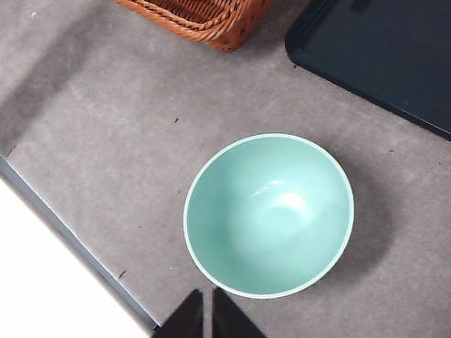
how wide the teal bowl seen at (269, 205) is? around 0.113 m
